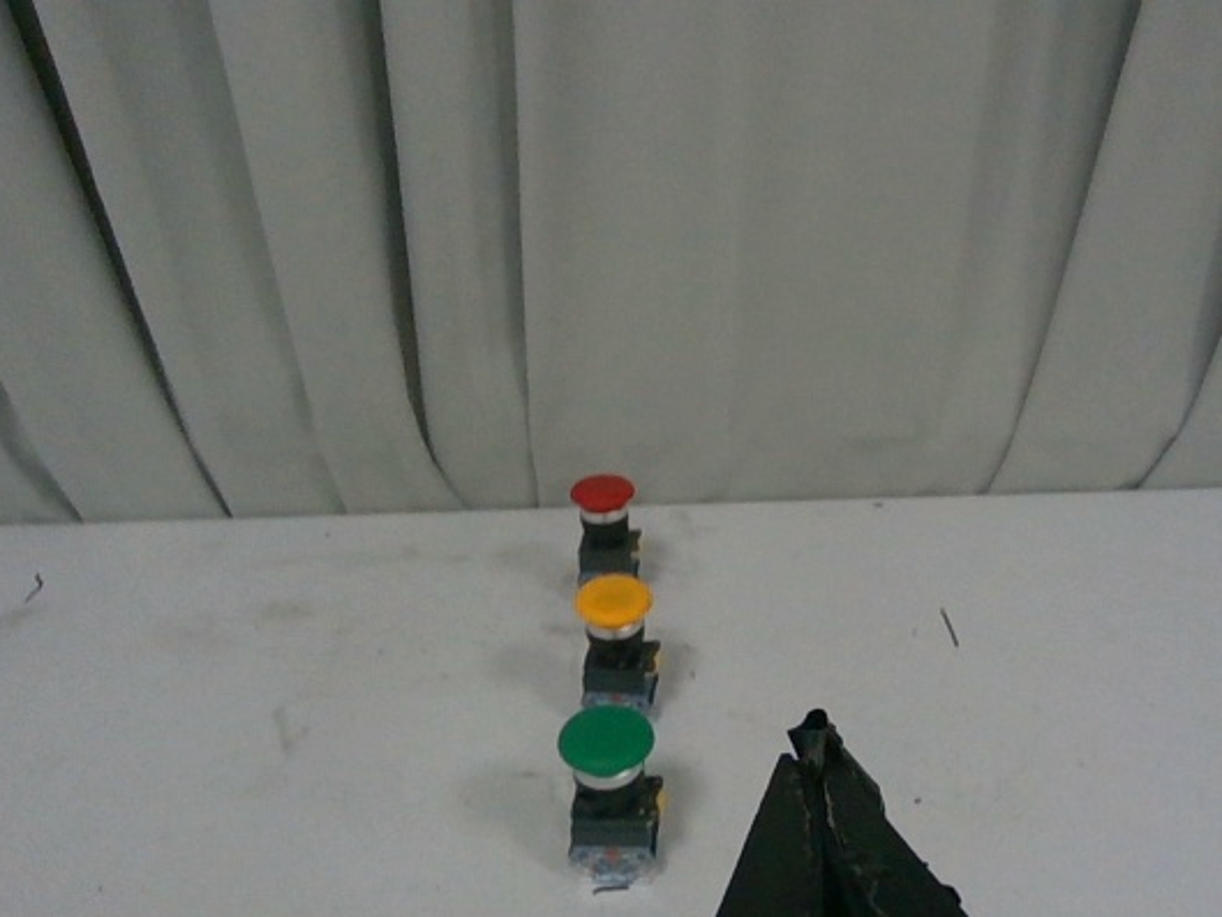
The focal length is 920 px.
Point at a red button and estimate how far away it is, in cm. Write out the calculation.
Position in the image: (599, 495)
Opposite edges: (571, 494), (631, 494)
Span in the image = 631 − 571 = 60 px
Physical span ≈ 3.6 cm
Distance = focal length × physical span ÷ span in the image = 920 × 3.6 ÷ 60 = 55.2 cm
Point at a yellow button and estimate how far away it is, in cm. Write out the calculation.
Position in the image: (615, 599)
Opposite edges: (576, 602), (652, 602)
Span in the image = 652 − 576 = 76 px
Physical span ≈ 3.7 cm
Distance = focal length × physical span ÷ span in the image = 920 × 3.7 ÷ 76 = 44.8 cm
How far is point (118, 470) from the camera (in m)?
0.646
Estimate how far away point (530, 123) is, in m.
0.508
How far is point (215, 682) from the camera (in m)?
0.521
